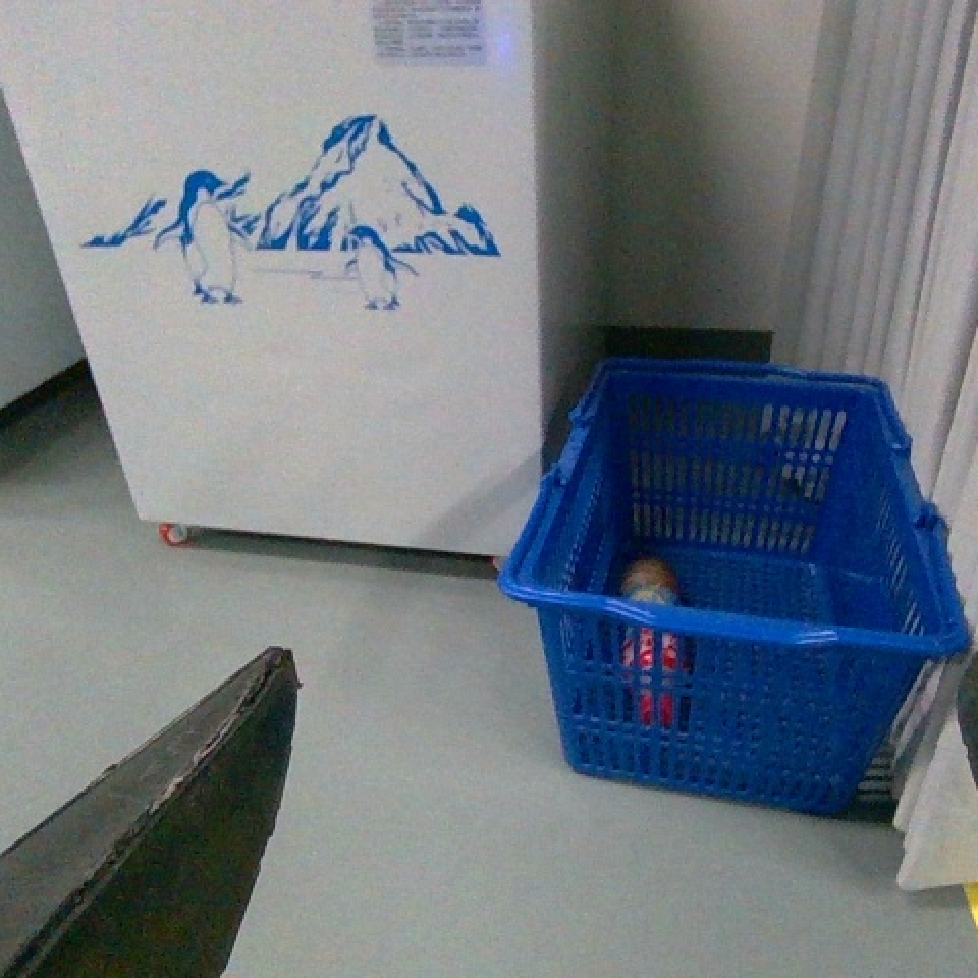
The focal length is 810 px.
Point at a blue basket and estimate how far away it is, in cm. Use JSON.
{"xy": [754, 477], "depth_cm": 93.2}
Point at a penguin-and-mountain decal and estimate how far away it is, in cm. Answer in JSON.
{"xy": [365, 202], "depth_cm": 71.7}
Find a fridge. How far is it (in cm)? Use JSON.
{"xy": [324, 208], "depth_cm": 72.6}
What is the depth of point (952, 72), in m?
0.613
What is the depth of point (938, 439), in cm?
64.4
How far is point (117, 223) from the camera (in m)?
0.765
